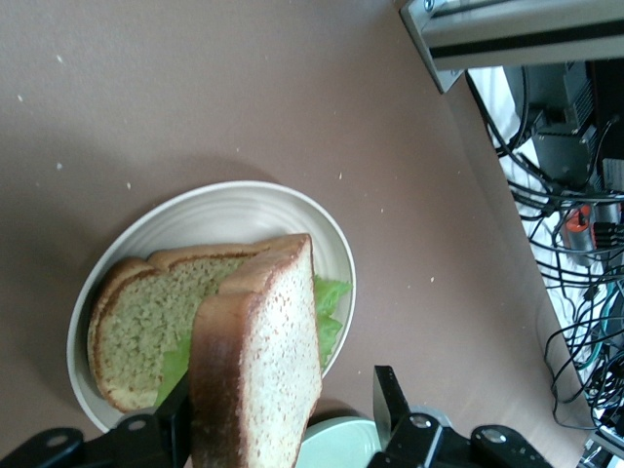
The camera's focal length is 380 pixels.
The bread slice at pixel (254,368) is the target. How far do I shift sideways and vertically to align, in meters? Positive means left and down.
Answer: (0.01, -0.02)
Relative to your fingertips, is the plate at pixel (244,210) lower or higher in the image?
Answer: higher
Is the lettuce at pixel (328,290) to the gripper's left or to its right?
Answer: right
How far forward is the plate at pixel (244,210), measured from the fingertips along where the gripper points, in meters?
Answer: 0.10
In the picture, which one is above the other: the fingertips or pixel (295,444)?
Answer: the fingertips
